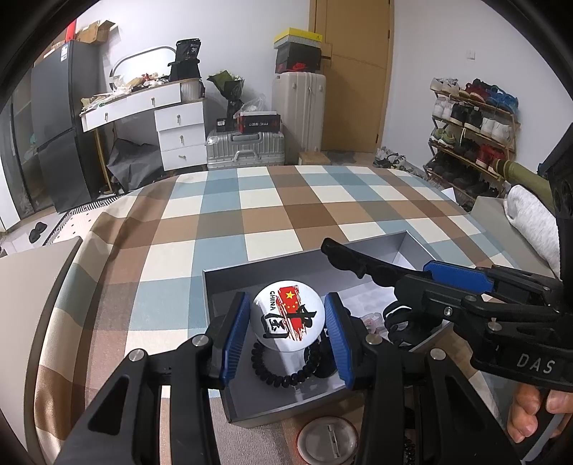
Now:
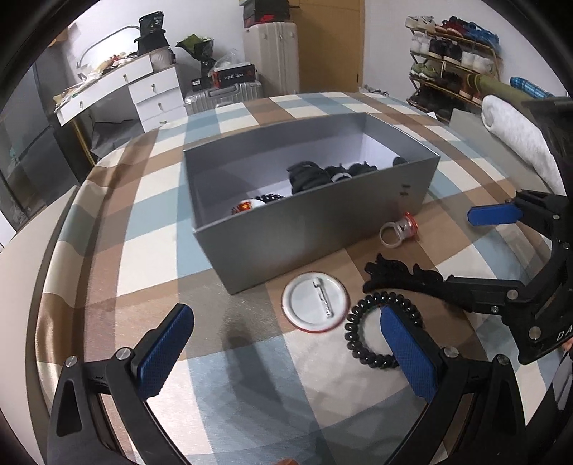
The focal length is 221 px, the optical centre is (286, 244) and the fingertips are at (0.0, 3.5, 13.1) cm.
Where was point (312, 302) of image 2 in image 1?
[325, 444]
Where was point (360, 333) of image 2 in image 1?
out of view
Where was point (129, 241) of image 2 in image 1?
[133, 333]
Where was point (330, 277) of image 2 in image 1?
[344, 422]
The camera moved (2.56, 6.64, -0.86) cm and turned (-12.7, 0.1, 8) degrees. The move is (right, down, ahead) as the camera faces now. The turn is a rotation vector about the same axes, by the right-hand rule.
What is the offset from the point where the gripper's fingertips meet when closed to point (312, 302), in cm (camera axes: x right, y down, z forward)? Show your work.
In image 1: (325, 444)
Lens distortion: too large to triangulate
Depth by eye: about 13.4 cm
Right of the camera = (x - centre x) * depth / focal length = (312 - 286) * 13.4 / 221 = 1.6 cm
Down from the camera = (y - centre y) * depth / focal length = (302 - 244) * 13.4 / 221 = 3.5 cm
From the fingertips = (right, down, depth) - fingertips = (1.6, 3.5, 13.4) - (0.0, 3.5, 13.1) = (1.6, 0.0, 0.3) cm
Between the fingers? yes
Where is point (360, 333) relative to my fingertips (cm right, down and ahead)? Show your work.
In image 1: out of view, so can't triangulate
Depth by eye: about 12.1 cm
Right of the camera: about 4.5 cm
Down from the camera: about 5.4 cm
From the fingertips = (right, down, depth) - fingertips = (4.5, 5.4, 12.1) - (0.0, 3.5, 13.1) = (4.5, 1.9, -1.0) cm
Between the fingers? maybe
